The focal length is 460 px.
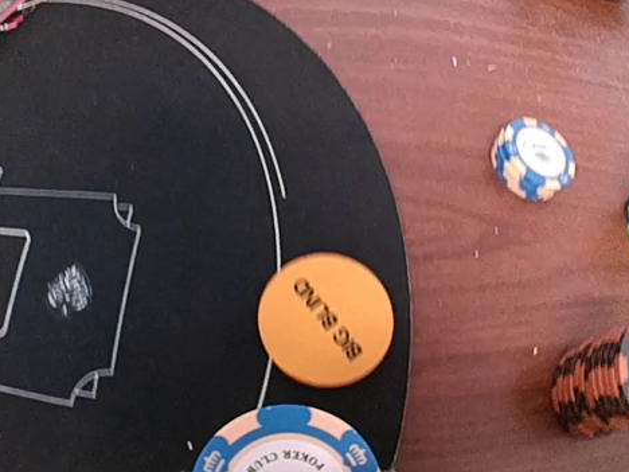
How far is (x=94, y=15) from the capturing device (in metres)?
0.23

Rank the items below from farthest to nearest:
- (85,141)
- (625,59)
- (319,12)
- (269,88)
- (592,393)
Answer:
(625,59) → (319,12) → (269,88) → (85,141) → (592,393)

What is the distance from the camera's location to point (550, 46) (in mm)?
261

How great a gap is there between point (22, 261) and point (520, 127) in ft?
0.77

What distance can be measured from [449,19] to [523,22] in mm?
62

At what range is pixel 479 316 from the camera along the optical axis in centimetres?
17.4

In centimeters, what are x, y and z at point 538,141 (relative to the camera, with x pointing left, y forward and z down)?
(-10.9, 20.1, -4.6)

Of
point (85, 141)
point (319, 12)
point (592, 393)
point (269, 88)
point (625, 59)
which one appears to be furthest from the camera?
point (625, 59)

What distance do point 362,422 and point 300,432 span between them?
0.07 metres

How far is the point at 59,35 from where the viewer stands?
0.22 meters

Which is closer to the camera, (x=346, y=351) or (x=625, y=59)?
(x=346, y=351)

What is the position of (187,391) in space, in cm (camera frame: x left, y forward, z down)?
(4.4, 14.8, 5.4)

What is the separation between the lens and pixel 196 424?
0.14 m

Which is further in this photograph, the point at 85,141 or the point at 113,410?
the point at 85,141

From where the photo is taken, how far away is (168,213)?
17.7 cm

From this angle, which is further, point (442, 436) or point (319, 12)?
point (319, 12)

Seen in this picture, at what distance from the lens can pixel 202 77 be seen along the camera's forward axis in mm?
211

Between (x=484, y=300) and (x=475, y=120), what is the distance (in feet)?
0.32

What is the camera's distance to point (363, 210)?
0.612 feet

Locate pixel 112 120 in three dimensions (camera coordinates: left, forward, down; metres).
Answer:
(0.094, 0.195, -0.055)

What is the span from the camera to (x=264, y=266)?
17.2 cm

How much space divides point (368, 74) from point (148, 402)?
0.18m

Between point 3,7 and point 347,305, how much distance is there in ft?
0.91
